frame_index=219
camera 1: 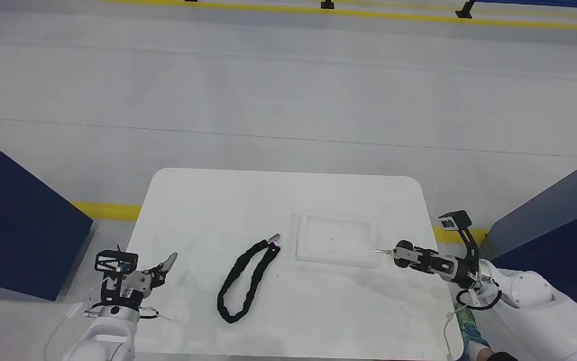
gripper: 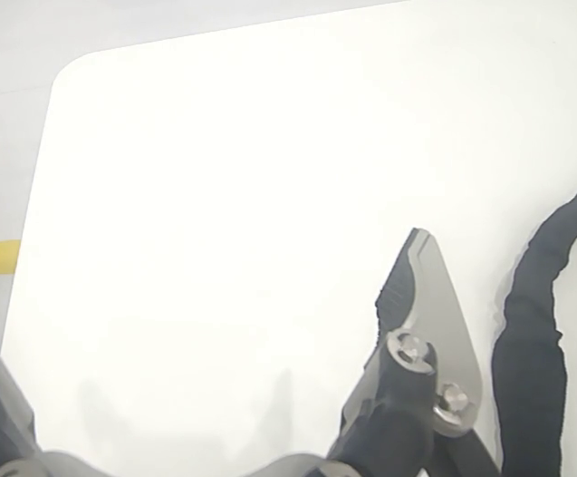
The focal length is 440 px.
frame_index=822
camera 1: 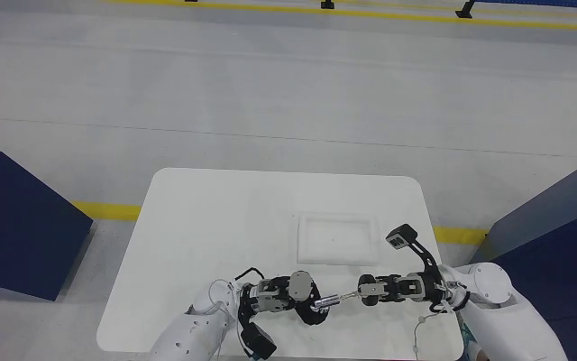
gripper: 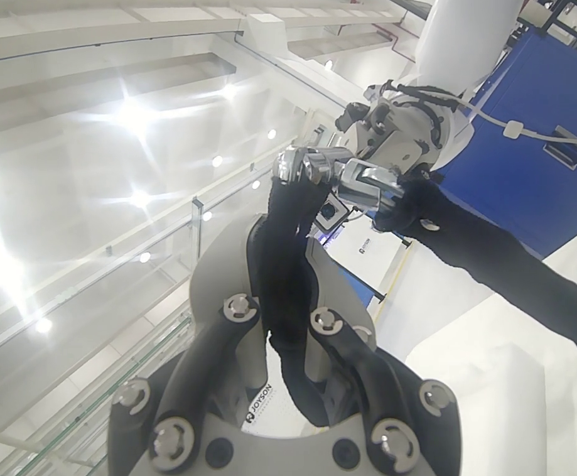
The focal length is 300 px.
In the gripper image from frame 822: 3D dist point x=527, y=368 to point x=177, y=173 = 4644 mm
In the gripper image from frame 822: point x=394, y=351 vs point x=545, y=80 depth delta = 1818 mm
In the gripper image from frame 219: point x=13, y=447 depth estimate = 64 mm
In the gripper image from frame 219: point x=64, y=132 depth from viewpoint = 401 mm
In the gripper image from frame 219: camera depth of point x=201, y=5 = 1584 mm
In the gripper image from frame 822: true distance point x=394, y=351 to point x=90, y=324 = 4066 mm
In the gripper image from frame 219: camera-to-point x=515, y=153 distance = 398 mm
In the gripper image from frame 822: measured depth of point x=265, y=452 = 60 mm
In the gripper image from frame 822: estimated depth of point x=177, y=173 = 4416 mm
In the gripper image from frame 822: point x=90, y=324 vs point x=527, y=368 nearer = point x=527, y=368
